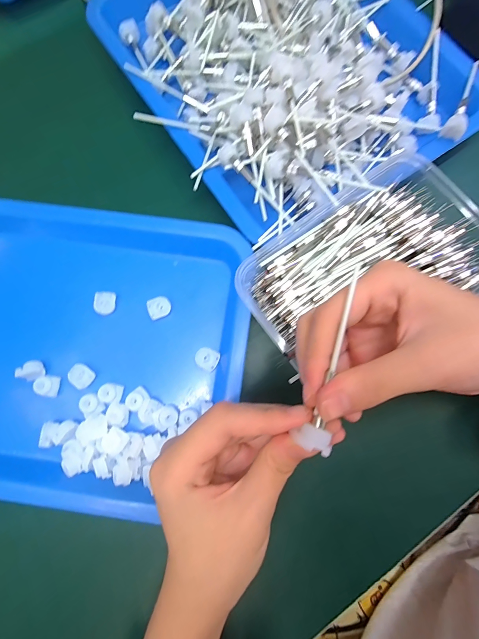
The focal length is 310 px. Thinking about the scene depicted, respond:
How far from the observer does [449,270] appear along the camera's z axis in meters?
0.212

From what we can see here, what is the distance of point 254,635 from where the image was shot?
22.2 cm

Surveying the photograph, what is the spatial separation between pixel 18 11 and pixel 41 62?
0.055 metres

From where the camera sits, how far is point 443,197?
22.7 cm

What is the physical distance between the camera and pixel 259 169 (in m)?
0.255

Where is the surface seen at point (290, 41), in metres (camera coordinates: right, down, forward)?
(0.045, -0.247, 0.277)

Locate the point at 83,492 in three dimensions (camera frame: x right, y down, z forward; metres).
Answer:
(-0.110, 0.122, 0.220)

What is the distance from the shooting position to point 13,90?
0.363 meters

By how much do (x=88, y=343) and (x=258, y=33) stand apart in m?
0.320

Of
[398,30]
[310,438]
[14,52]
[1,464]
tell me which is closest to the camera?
[310,438]

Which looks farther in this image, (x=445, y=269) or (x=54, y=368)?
(x=54, y=368)

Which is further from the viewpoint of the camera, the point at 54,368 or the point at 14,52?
the point at 14,52

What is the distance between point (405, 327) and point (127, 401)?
202 mm

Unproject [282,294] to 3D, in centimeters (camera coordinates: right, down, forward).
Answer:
(3.1, -1.8, 22.5)

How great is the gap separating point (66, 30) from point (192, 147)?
0.919ft

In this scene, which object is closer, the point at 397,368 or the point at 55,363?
the point at 397,368

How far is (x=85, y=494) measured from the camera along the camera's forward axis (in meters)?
0.219

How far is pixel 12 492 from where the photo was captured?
0.728 feet

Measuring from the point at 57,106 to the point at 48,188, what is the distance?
3.94 inches

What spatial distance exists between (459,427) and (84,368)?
30.3 cm

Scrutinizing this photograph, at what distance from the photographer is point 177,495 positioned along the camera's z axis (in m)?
0.147

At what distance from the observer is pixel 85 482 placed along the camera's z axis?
225mm

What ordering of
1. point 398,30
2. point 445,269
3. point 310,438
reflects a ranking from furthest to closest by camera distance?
point 398,30 → point 445,269 → point 310,438
